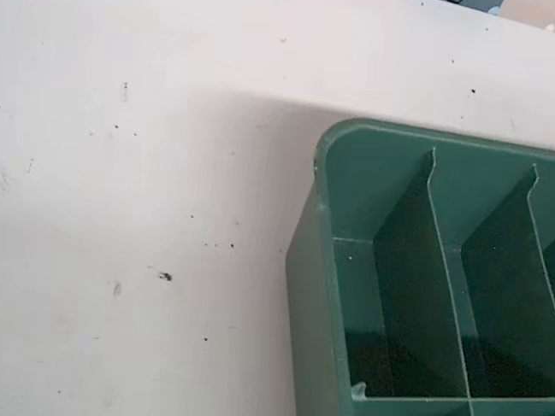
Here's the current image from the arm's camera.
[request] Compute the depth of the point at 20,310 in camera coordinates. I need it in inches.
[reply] Approximately 10.5 inches
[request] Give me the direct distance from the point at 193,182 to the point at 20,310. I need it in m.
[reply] Approximately 0.109 metres
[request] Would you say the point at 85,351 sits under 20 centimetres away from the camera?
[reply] No
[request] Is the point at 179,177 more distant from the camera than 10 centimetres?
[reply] Yes
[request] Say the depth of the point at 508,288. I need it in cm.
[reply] Approximately 29.5 centimetres
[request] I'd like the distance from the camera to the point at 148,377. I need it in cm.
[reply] Approximately 26.5 centimetres
